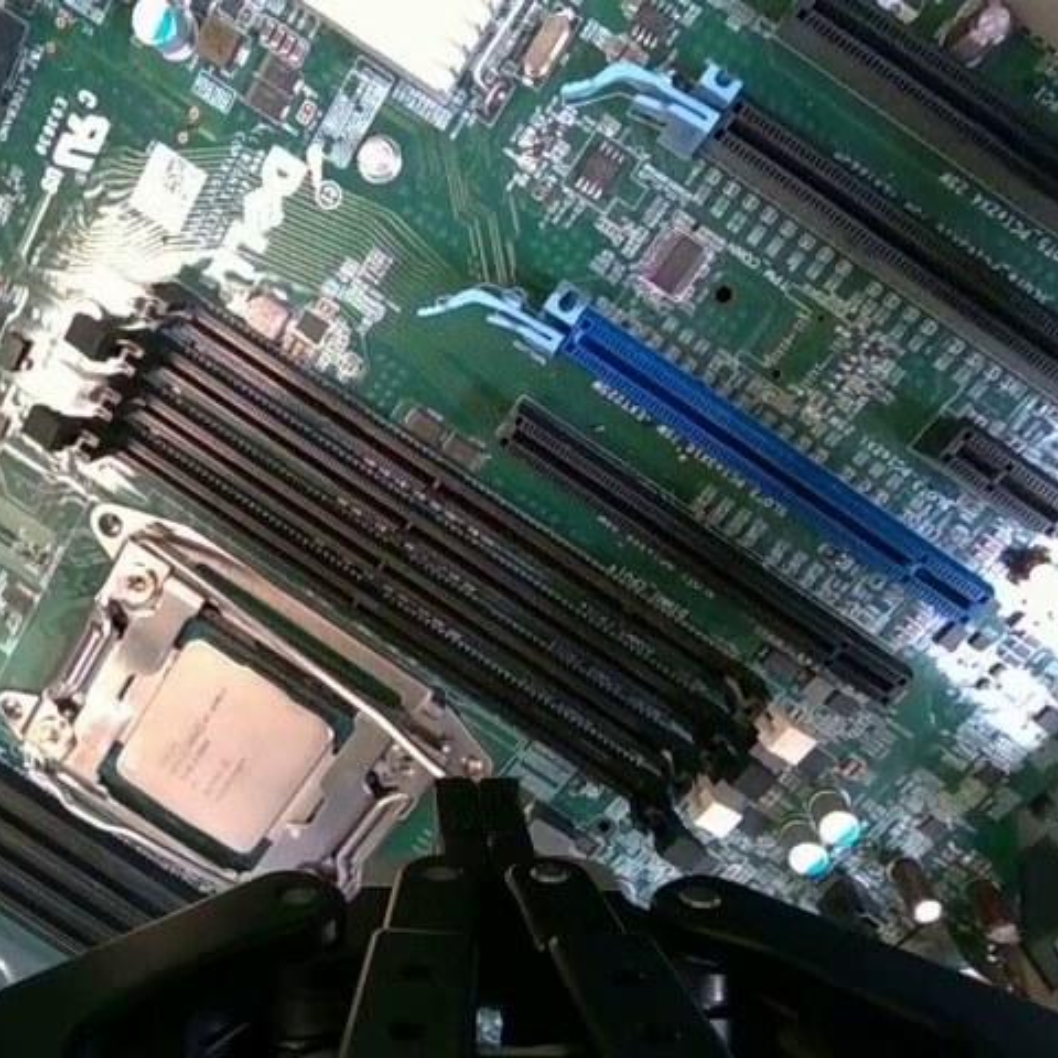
1. How wide must the gripper open to fit around the cpu? Reply in plain English.
For the cpu, the width is 3.7 cm.
2. Kindly provide the distance between the metal-framed socket located at (x=98, y=664) and the cpu located at (x=217, y=746). Reply in plain English.
From the metal-framed socket to the cpu it is 3.2 cm.
3. If I'm looking through this camera, how far away is the metal-framed socket? Reply in plain English.
The metal-framed socket lies at roughly 19.1 cm from the camera.
4. Depth-wise, the cpu or the green motherboard: which comes first? Reply in plain English.
In the depth comparison of the cpu and the green motherboard, the closer one is the green motherboard.
